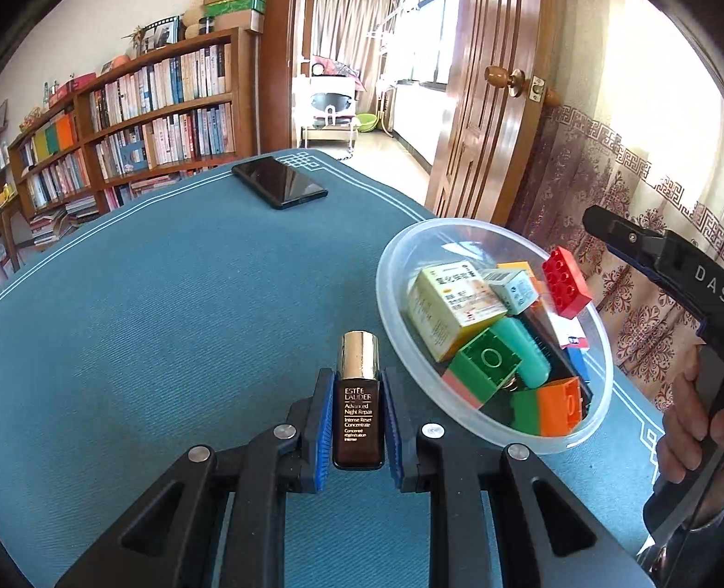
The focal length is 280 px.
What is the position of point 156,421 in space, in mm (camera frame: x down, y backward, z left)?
(81, -133, 132)

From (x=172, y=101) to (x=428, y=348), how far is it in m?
1.229

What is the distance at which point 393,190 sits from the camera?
0.378 meters

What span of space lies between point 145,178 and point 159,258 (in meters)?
1.089

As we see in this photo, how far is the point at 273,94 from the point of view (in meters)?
0.926

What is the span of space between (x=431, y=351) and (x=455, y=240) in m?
0.122

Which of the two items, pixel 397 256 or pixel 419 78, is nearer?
pixel 397 256

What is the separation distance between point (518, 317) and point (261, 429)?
186 mm

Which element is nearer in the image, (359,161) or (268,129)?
(268,129)

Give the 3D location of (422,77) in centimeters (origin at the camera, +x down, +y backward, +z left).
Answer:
(-280.6, -282.6, -80.2)

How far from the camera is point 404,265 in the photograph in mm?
215

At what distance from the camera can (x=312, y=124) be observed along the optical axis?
2.679 m

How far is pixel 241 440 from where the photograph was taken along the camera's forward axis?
14.1 centimetres

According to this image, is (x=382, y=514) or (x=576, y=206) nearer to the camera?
(x=382, y=514)

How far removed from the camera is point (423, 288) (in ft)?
0.607

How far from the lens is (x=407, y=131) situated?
349.7 cm

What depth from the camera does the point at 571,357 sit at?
168 mm
